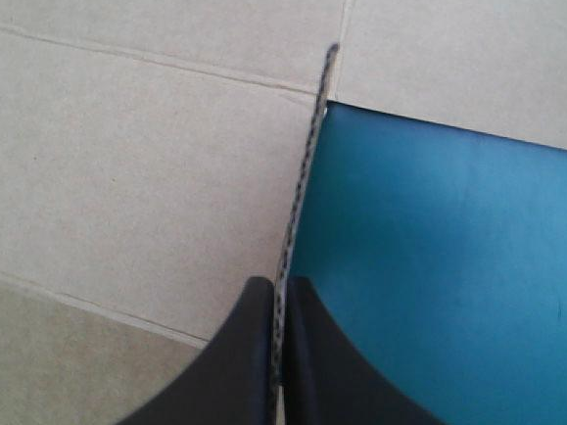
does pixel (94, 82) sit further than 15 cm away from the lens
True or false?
true

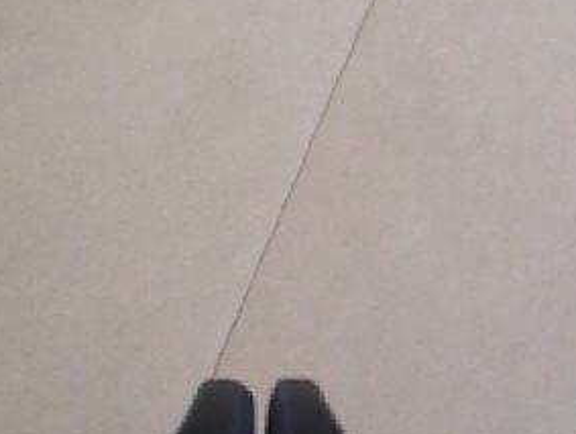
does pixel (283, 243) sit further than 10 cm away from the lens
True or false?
true

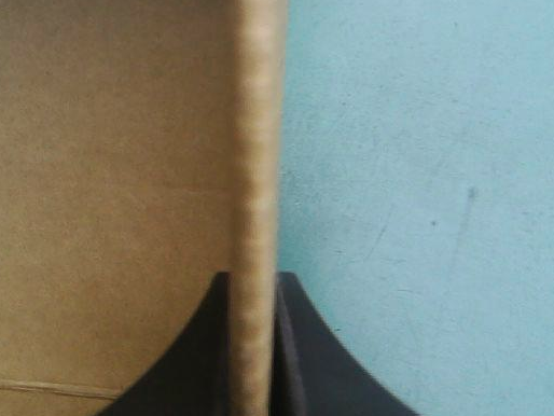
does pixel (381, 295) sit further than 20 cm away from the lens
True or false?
true

